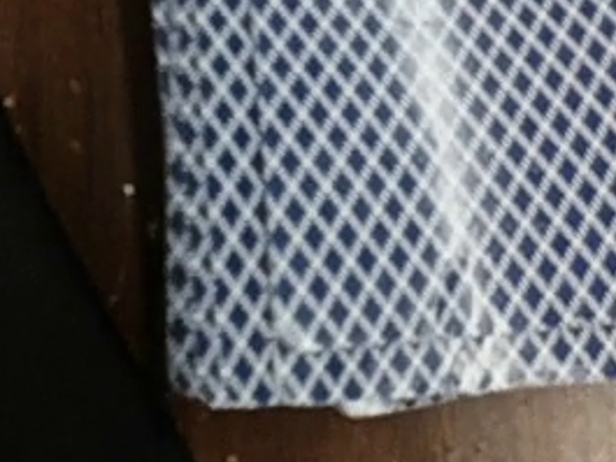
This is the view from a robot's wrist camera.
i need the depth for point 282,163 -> Around 9.3 cm.
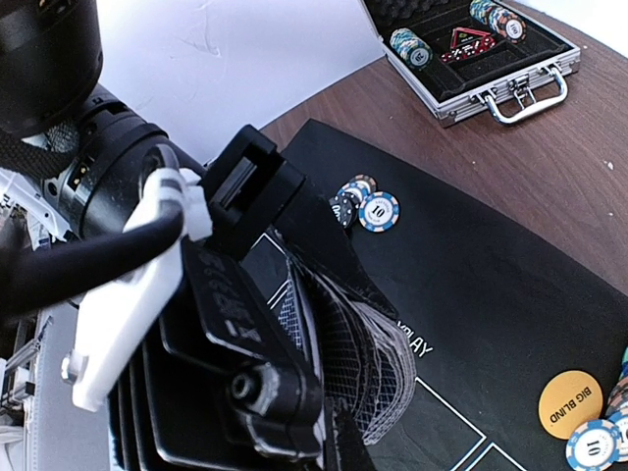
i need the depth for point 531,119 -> Around 29.1 cm.
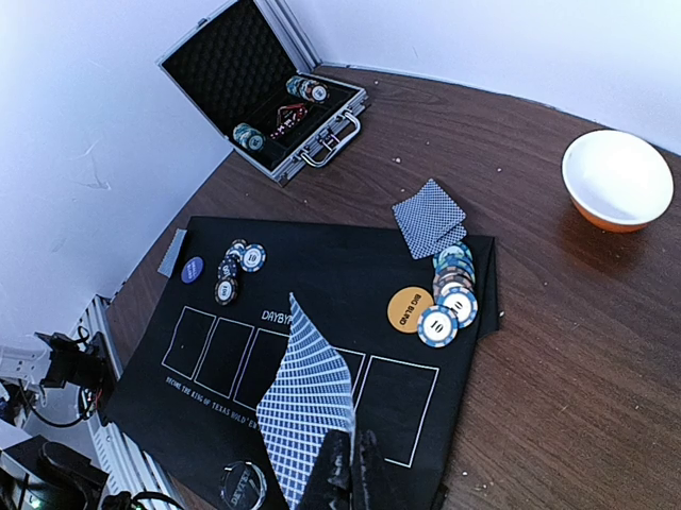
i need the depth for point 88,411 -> Around 49.6 cm.
